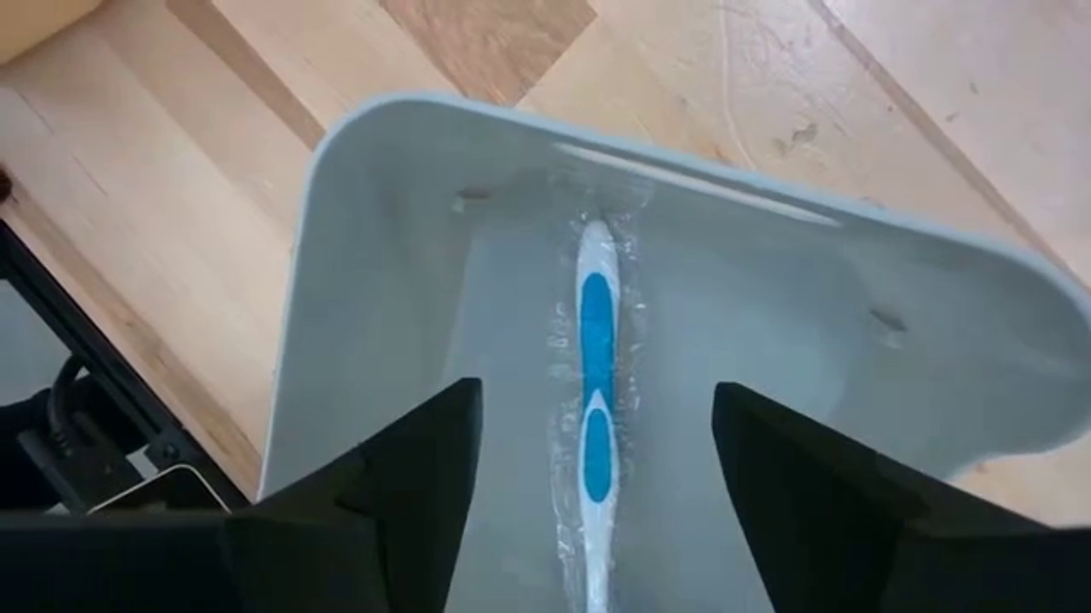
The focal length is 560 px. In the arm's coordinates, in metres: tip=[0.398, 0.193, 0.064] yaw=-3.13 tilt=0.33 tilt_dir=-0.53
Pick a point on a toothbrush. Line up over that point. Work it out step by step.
Toothbrush: pixel (597, 263)
Going straight down, the gripper lands at: (643, 327)
Error right in the image ≈ -0.014 m
Error up in the image ≈ 0.020 m
Image right, in the arm's axes = (cos(yaw), sin(yaw)) = (cos(-3.13), sin(-3.13)) = (-1.000, -0.012)
Image up, in the arm's axes = (-sin(yaw), cos(yaw)) = (0.012, -1.000)
Move = error right × image right + error up × image up = -0.014 × (-1.000, -0.012) + 0.020 × (0.012, -1.000) = (0.014, -0.020) m
New position = tip + move = (0.398, 0.193) + (0.014, -0.020) = (0.412, 0.173) m
Length of the move = √(0.014² + (-0.020)²) = 0.024 m
Lined up already (within 0.02 m)? 0.024 ≥ 0.02, so no
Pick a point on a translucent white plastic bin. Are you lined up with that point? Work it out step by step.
Translucent white plastic bin: pixel (759, 286)
Going straight down, the gripper lands at: (643, 327)
Error right in the image ≈ 0.034 m
Error up in the image ≈ 0.015 m
Image right, in the arm's axes = (cos(yaw), sin(yaw)) = (cos(-3.13), sin(-3.13)) = (-1.000, -0.012)
Image up, in the arm's axes = (-sin(yaw), cos(yaw)) = (0.012, -1.000)
Move = error right × image right + error up × image up = 0.034 × (-1.000, -0.012) + 0.015 × (0.012, -1.000) = (-0.034, -0.015) m
New position = tip + move = (0.398, 0.193) + (-0.034, -0.015) = (0.364, 0.178) m
Length of the move = √((-0.034)² + (-0.015)²) = 0.037 m
Lined up (within 0.02 m)? 0.037 ≥ 0.02, so no
